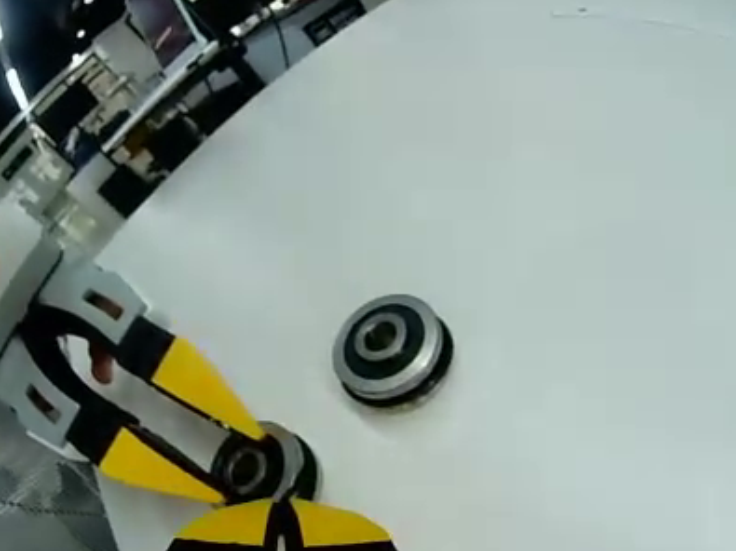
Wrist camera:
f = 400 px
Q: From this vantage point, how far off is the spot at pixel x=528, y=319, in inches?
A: 5.6
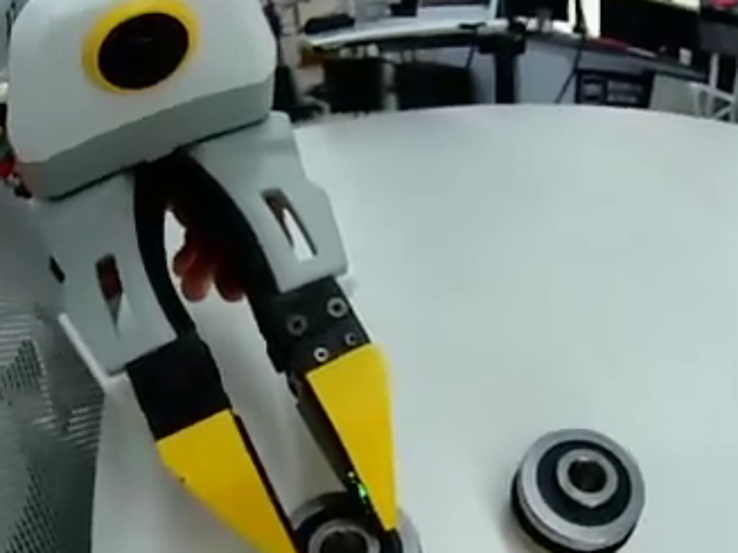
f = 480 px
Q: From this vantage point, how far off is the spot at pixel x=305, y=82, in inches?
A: 126.7
